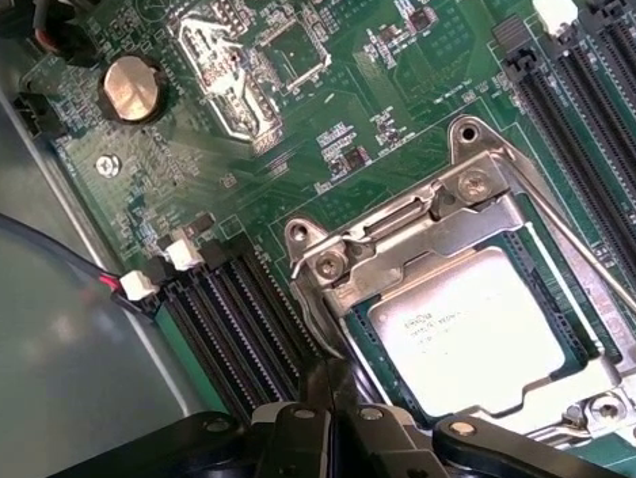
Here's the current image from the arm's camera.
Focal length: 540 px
Find the distance between the metal-framed socket at 393,239 and the camera. Report lengths in meters.
=> 0.152 metres.
Need the farther of the spot at 604,75 and the coin battery at 130,86 from the camera.
=> The coin battery at 130,86.
In three-dimensional space, how far apart are the metal-framed socket at 393,239 and the coin battery at 130,86, in meters?
=> 0.094 metres.
Verify: the cpu at 468,333 has smaller depth from the camera than the spot at 147,352.
=> Yes.
